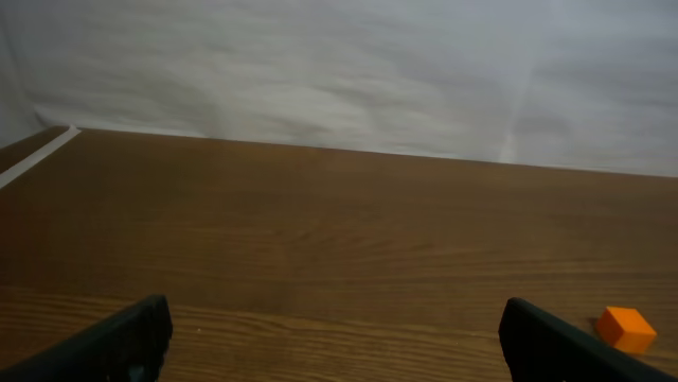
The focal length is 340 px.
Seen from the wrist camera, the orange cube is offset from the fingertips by 24cm to the right.
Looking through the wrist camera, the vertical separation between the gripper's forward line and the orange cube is 15cm down.
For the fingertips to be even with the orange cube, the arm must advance 14cm.
